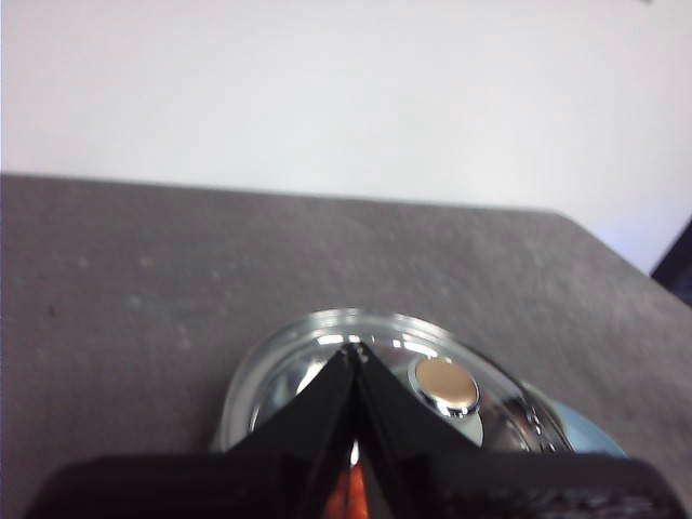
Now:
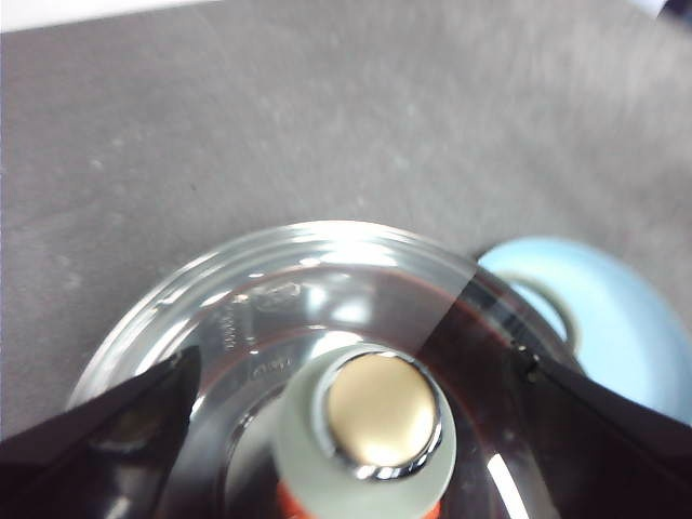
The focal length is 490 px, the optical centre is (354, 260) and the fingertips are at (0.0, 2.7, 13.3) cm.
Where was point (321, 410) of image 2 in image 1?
[413, 380]
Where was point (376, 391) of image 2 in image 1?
[442, 378]
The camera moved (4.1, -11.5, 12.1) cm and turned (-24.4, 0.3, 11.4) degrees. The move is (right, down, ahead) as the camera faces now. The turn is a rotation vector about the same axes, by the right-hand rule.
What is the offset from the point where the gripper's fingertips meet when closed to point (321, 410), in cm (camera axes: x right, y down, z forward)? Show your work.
In image 1: (413, 380)
Lens distortion: small
Without the rotation = (413, 380) rotated by (24.4, -0.3, -11.4) degrees = (411, 156)
Shift in y = 156 - 410 = -254 px
Pixels from centre = 156 - 260 = -104 px
Depth = (focal length * move down - pixels from centre * move ahead) / shift = (490 * (-11.5) - (-104) * 12.1) / (-254) = (-5635 - (-1258.4)) / (-254) = -4376.6 / (-254) = 17.2 cm
Right of the camera = (x - centre x) * depth / focal length = (321 - 354) * 17.2 / 490 = -1.2 cm
Down from the camera = (y - centre y) * depth / focal length = (410 - 260) * 17.2 / 490 = 5.3 cm
From the fingertips = (right, down, depth) - fingertips = (-1.2, 5.3, 17.2) - (0.0, 2.7, 13.3) = (-1.2, 2.6, 3.9) cm
Would the fingertips close on that exact spot? no
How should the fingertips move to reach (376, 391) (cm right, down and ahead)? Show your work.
In image 1: (442, 378)
Lens distortion: small
Without the rotation = (442, 378) rotated by (24.4, -0.3, -11.4) degrees = (440, 148)
Shift in y = 148 - 391 = -243 px
Pixels from centre = 148 - 260 = -112 px
Depth = (focal length * move down - pixels from centre * move ahead) / shift = (490 * (-11.5) - (-112) * 12.1) / (-243) = (-5635 - (-1355.2)) / (-243) = -4279.8 / (-243) = 17.6 cm
Right of the camera = (x - centre x) * depth / focal length = (376 - 354) * 17.6 / 490 = 0.8 cm
Down from the camera = (y - centre y) * depth / focal length = (391 - 260) * 17.6 / 490 = 4.7 cm
From the fingertips = (right, down, depth) - fingertips = (0.8, 4.7, 17.6) - (0.0, 2.7, 13.3) = (0.8, 2.0, 4.3) cm
Would the fingertips close on that exact spot? no
